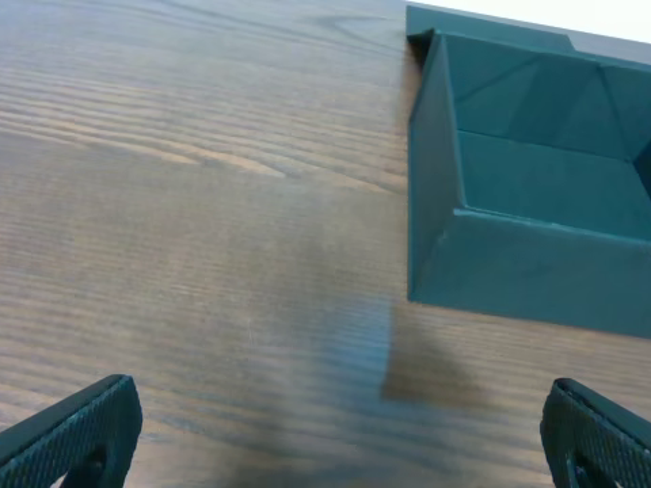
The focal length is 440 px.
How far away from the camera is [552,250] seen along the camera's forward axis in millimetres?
206

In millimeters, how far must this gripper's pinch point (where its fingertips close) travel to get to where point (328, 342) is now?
140

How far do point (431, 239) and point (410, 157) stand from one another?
0.408 ft

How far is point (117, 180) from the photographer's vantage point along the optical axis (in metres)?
0.290

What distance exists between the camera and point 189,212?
28.0 cm

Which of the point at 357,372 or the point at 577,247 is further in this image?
the point at 357,372

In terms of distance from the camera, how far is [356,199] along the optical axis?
0.303 m

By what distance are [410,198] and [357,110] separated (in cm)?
10.9

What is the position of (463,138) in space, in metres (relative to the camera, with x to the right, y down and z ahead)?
(0.114, -0.087, 0.360)

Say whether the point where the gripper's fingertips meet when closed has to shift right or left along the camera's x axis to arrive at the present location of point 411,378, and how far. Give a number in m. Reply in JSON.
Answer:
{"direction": "right", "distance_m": 0.042}

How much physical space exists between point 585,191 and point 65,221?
36.5 cm

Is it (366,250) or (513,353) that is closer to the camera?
(513,353)

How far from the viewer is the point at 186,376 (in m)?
0.214

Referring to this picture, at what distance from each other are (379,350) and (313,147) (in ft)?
0.552

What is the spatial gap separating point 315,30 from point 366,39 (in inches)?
2.14

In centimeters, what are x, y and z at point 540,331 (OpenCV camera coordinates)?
(12.5, 5.1, 25.2)

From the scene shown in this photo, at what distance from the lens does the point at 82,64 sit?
14.50 inches

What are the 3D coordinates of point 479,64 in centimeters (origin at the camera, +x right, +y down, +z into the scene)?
(11.4, -13.3, 32.1)

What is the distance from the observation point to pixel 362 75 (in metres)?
0.410

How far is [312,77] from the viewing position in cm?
39.6

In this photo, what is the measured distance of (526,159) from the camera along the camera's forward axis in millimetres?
352

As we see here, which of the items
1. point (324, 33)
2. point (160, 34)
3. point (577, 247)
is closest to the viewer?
point (577, 247)

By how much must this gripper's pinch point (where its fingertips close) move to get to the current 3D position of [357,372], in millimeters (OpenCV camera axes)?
(14, 32, 130)

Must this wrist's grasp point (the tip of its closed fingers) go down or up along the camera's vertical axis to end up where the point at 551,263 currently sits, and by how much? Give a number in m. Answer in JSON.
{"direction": "up", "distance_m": 0.024}

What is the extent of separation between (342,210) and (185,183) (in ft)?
0.348

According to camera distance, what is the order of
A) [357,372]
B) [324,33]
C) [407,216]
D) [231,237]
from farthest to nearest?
[324,33] → [407,216] → [231,237] → [357,372]

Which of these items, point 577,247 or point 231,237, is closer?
point 577,247
